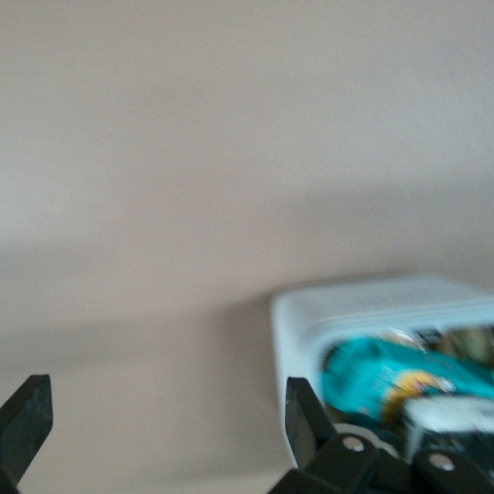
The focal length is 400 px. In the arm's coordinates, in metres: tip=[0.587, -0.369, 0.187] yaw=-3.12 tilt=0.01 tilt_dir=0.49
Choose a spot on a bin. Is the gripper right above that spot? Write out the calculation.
Bin: at (375, 305)
Going straight down, the gripper lands at: (183, 302)
Gap right in the picture ≈ 0.134 m
Gap up in the picture ≈ 0.012 m
Picture right, in the arm's axes = (cos(yaw), sin(yaw)) = (cos(-3.12), sin(-3.12)) = (-1.000, -0.022)
Picture up, in the arm's axes = (-sin(yaw), cos(yaw)) = (0.022, -1.000)
Move = gap right × picture right + gap up × picture up = 0.134 × (-1.000, -0.022) + 0.012 × (0.022, -1.000) = (-0.134, -0.015) m
New position = tip + move = (0.587, -0.369) + (-0.134, -0.015) = (0.453, -0.384) m
Distance to move = √((-0.134)² + (-0.015)²) = 0.135 m
Lined up (within 0.02 m)? 0.135 ≥ 0.02, so no
